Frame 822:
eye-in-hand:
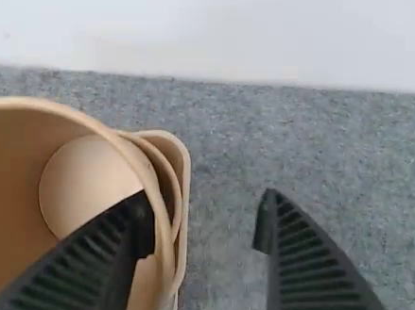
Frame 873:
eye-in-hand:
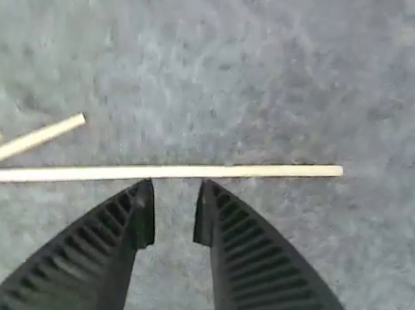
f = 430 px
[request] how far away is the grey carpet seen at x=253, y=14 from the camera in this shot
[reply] 0.23 m
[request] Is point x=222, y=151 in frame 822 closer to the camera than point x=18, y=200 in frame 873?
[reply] no
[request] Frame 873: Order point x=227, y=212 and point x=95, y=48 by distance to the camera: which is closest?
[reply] point x=227, y=212
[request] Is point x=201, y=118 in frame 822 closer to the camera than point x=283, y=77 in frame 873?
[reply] no
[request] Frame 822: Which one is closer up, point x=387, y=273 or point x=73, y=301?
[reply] point x=73, y=301
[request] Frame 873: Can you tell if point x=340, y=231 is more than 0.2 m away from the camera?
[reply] yes
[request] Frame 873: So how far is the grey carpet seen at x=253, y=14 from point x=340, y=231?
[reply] 0.13 m
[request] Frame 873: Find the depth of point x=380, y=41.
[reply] 0.25 m
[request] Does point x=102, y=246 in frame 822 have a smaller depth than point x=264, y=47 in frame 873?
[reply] yes
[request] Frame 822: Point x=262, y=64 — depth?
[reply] 0.40 m
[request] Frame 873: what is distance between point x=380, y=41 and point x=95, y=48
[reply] 0.16 m
